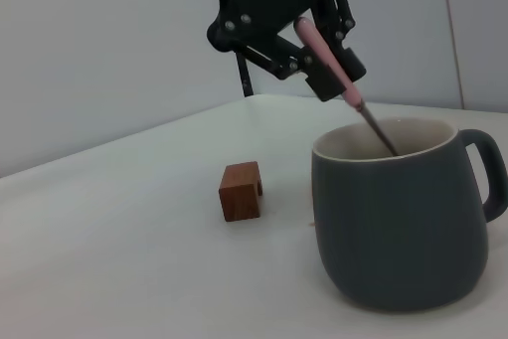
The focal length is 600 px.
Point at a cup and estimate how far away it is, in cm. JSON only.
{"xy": [402, 220], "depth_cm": 30.8}
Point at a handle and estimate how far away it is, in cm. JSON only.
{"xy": [496, 204], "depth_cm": 36.7}
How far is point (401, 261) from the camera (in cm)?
31.4
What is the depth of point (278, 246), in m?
0.442
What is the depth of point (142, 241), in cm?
50.6
